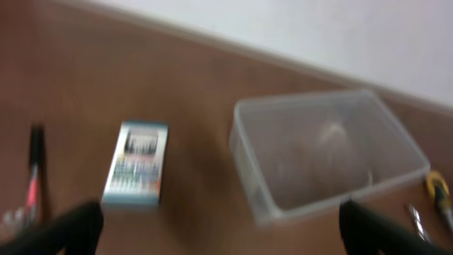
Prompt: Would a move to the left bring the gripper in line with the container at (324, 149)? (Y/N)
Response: N

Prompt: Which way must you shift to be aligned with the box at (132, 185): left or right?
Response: Left

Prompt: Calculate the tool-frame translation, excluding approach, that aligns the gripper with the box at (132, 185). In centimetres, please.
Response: 13.9 cm left, 15.0 cm down

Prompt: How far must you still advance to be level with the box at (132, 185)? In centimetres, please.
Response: Approximately 19.2 cm

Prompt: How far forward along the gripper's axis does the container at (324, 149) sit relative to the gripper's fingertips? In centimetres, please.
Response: Approximately 34.5 cm

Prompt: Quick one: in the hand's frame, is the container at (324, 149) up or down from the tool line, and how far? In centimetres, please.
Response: 18.2 cm down

